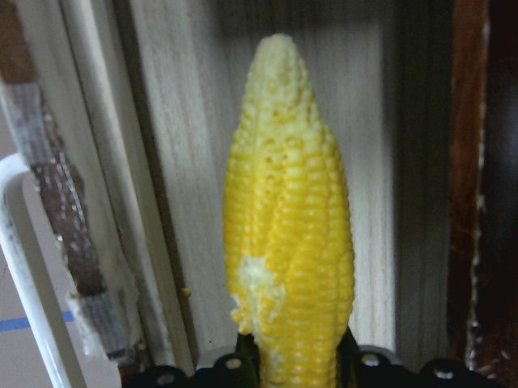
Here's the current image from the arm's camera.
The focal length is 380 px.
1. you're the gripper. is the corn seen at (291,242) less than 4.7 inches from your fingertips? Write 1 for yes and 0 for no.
1
